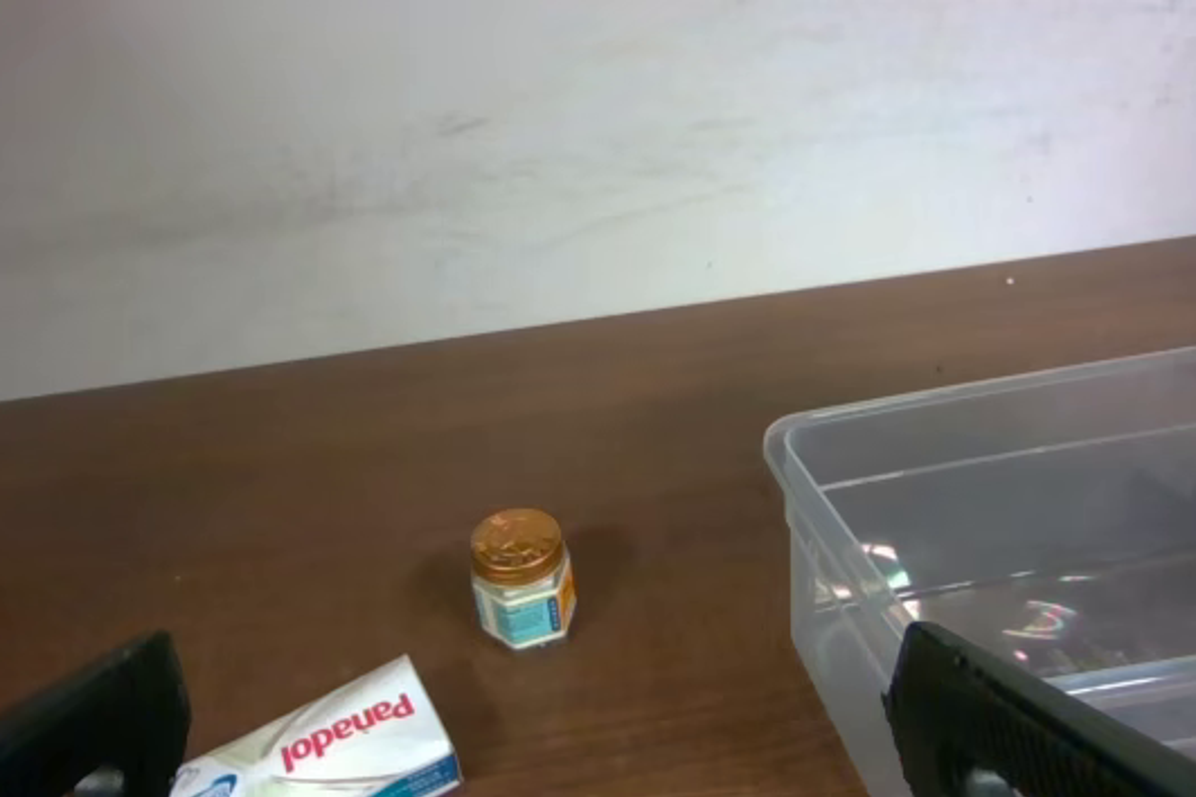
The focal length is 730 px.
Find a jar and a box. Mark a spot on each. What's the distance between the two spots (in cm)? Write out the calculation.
Jar: pixel (525, 597), depth ≈ 30.8 cm
Box: pixel (354, 753), depth ≈ 25.9 cm
Offset in the image plane ≈ 7.3 cm
Depth offset = 30.8 − 25.9 = 4.9 cm
Total distance = √(offset in the image plane² + depth offset²) = √(7.3² + 4.9²) = 8.8 cm
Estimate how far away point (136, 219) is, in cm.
59.1
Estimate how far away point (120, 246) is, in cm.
60.0
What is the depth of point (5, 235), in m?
0.59
